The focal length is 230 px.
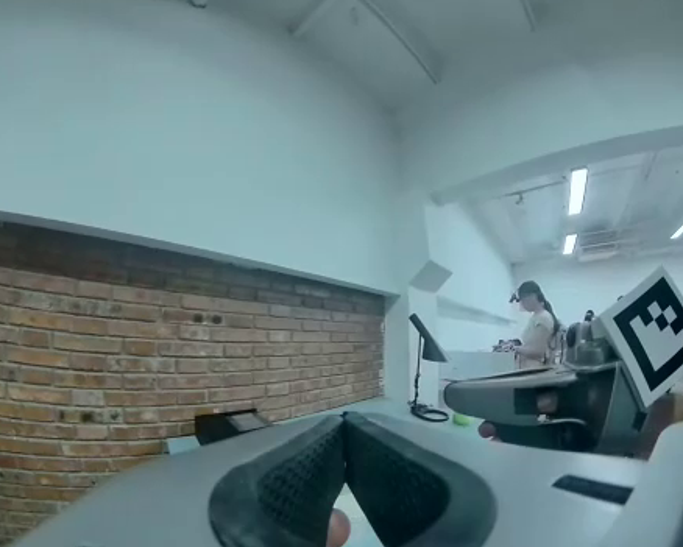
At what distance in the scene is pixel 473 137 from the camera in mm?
1365

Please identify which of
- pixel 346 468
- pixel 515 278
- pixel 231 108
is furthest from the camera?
pixel 515 278

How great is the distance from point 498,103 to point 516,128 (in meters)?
0.262

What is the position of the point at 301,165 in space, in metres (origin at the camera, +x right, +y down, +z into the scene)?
(-0.187, -0.515, 1.079)

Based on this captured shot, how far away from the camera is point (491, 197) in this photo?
291.3 centimetres

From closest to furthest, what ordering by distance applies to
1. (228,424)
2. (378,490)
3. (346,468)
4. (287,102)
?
(378,490)
(346,468)
(228,424)
(287,102)

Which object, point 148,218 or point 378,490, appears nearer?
point 378,490

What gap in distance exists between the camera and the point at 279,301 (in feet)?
3.386

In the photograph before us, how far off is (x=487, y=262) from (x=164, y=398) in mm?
4064

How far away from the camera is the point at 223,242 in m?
0.768

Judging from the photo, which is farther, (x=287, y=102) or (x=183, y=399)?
(x=287, y=102)

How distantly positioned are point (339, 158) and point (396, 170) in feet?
2.115

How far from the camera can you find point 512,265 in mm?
4947

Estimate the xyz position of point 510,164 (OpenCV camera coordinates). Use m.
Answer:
(0.994, -0.668, 1.182)

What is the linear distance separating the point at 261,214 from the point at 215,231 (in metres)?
0.198

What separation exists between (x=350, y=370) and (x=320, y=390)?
0.226m

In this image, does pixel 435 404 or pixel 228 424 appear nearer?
pixel 228 424

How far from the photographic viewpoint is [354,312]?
1355mm

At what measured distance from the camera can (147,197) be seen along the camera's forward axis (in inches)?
23.93

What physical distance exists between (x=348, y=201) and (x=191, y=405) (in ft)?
3.911

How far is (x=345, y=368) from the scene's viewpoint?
122.1cm

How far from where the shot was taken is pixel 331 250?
111.6 cm

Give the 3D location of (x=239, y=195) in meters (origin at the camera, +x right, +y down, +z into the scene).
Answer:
(-0.381, -0.299, 0.837)
